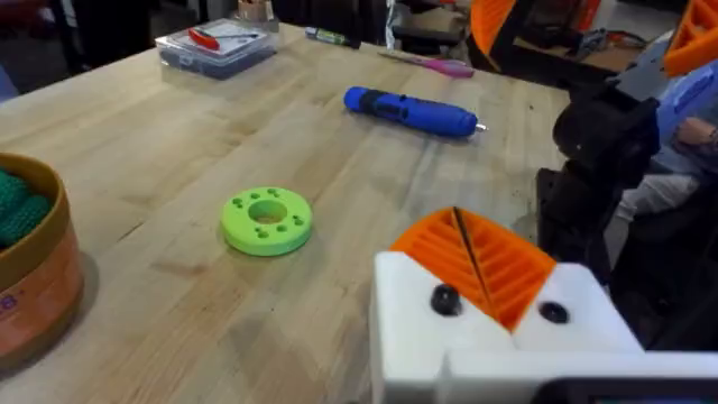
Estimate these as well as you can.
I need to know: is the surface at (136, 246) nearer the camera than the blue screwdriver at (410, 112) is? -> Yep.
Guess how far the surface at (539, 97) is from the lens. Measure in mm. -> The camera is 823 mm from the surface at (539, 97).
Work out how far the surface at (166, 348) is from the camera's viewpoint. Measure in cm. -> It's 29.8 cm away.
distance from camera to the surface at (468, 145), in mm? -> 618 mm from the camera.
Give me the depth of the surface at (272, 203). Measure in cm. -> It's roughly 41.8 cm from the lens.
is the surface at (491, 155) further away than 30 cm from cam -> Yep.
